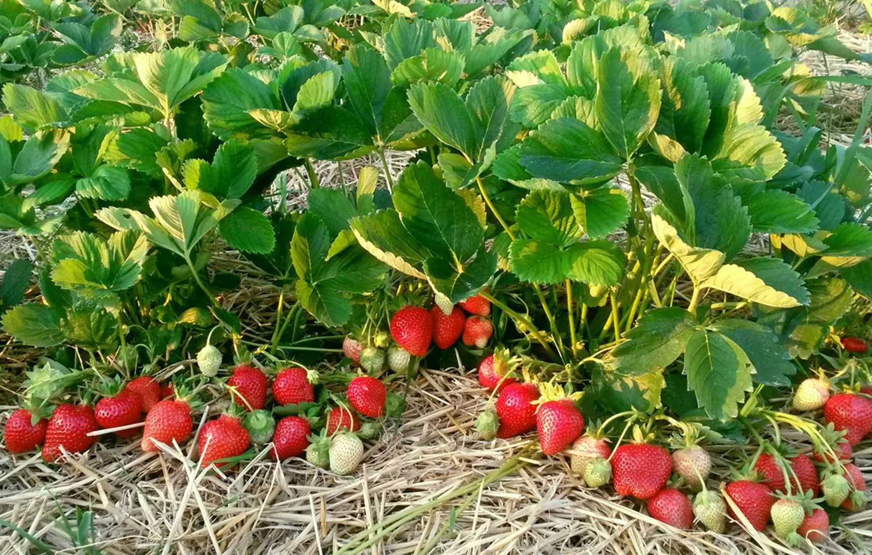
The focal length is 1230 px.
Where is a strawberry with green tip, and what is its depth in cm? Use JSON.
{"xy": [69, 431], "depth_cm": 83.0}
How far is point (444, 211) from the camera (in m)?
0.81
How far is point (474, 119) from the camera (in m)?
0.79
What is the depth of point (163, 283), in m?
0.88
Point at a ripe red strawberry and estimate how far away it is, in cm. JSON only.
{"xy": [640, 469], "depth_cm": 77.3}
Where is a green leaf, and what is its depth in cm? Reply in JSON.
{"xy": [625, 102], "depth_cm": 74.0}
